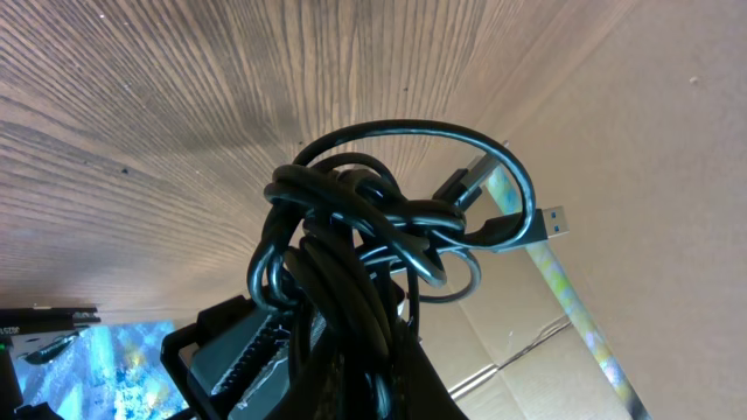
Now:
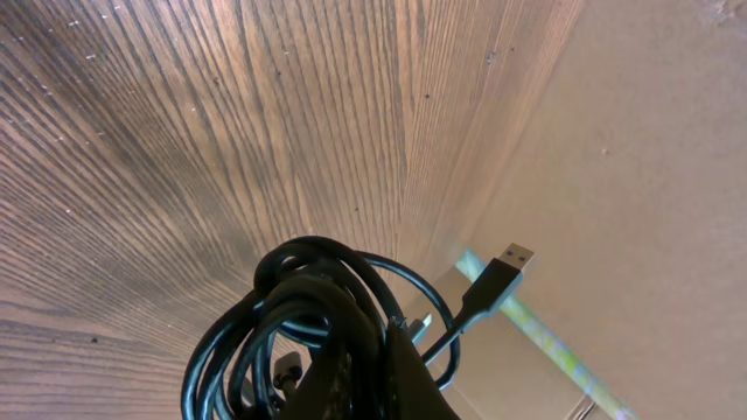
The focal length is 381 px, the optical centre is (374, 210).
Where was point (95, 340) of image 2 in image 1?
[125, 170]
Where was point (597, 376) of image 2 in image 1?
[582, 301]
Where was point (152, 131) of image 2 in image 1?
out of view
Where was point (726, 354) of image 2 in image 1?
[720, 309]
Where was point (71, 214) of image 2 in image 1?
[105, 21]
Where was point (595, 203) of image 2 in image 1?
[654, 138]
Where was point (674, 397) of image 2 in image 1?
[648, 333]
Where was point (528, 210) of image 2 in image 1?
[575, 130]
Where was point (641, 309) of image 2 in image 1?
[654, 253]
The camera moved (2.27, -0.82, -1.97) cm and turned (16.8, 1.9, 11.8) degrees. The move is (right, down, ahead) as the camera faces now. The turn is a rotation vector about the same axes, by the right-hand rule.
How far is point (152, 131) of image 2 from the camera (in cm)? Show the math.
Same point in image 1: out of view, so can't triangulate
Depth by eye ≈ 18.1 cm
